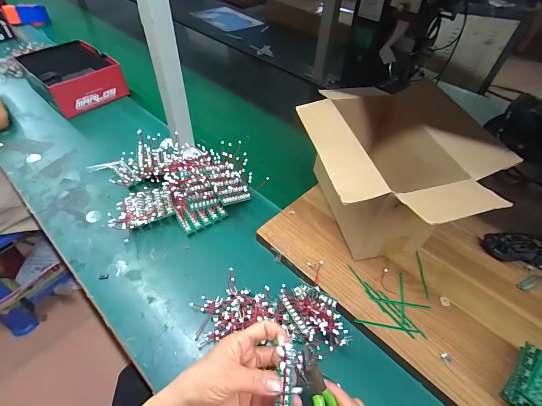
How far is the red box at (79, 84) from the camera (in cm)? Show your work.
Edge pixels: (35, 91), (115, 60)
Real size ≈ 24.4 cm
Apparent size = √((115 - 35)² + (91 - 60)²) = 86 px
Focal length ≈ 290 px
Distance from the camera = focal length × real size / apparent size = 290 × 24.4 / 86 = 82.3 cm
